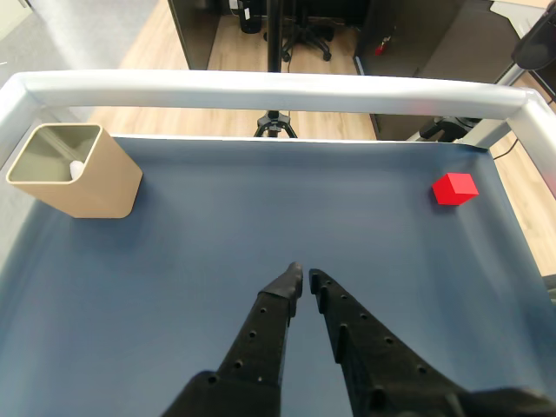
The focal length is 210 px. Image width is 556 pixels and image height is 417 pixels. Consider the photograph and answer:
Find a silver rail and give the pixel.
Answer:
(261, 85)

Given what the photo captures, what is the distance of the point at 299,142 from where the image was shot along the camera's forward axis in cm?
37.5

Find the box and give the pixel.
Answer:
(87, 187)

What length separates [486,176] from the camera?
35.8cm

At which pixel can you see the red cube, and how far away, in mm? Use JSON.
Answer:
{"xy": [453, 188], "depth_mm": 316}
